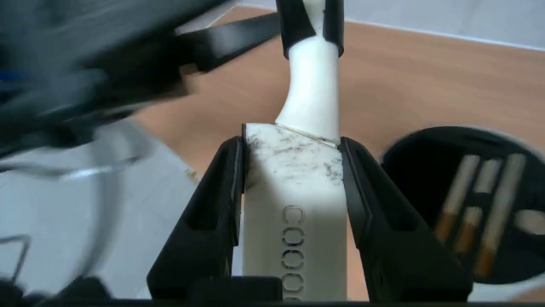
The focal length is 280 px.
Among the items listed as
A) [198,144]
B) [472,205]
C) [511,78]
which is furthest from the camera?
[198,144]

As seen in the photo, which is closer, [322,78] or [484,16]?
[322,78]

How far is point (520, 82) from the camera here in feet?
1.64

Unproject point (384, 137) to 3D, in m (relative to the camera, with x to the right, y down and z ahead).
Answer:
(0.211, -0.024, 0.512)

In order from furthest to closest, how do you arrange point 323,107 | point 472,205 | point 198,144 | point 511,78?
point 198,144 → point 511,78 → point 472,205 → point 323,107

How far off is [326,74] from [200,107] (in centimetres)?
67.3

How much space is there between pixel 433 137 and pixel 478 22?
1.643 ft

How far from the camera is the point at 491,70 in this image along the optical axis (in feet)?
1.76

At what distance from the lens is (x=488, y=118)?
1.548ft

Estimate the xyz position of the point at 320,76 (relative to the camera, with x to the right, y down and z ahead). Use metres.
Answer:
(0.026, -0.038, 0.142)

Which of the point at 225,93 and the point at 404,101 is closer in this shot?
the point at 404,101

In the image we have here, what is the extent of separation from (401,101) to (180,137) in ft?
1.73

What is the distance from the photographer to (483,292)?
0.18 m

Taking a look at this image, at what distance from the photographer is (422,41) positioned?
65.4 centimetres

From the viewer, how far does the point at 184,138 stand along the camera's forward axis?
710 mm

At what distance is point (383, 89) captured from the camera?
595 mm

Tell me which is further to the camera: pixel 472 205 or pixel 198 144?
pixel 198 144

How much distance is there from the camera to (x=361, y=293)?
1.197 feet

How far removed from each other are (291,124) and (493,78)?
0.58 metres

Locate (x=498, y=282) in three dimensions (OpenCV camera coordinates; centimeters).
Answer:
(15.6, 9.1, 18.7)

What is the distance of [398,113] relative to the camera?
538 millimetres

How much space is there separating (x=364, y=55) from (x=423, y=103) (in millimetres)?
222

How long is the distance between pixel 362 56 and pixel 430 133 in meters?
0.48
